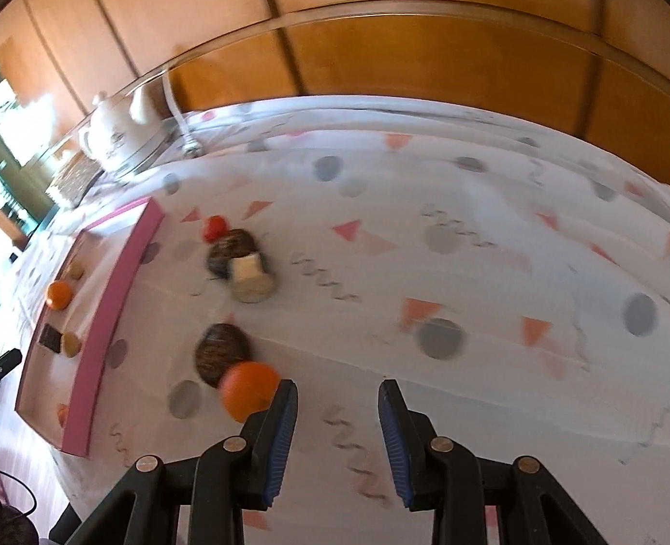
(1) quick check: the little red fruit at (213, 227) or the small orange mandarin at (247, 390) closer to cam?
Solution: small orange mandarin
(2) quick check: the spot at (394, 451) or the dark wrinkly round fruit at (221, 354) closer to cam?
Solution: spot at (394, 451)
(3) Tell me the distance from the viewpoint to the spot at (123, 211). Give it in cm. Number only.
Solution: 32.3
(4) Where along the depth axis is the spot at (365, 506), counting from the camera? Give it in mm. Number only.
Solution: 128
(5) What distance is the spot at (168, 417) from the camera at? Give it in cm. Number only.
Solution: 17.7
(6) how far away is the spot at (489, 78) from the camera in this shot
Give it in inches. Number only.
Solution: 10.2
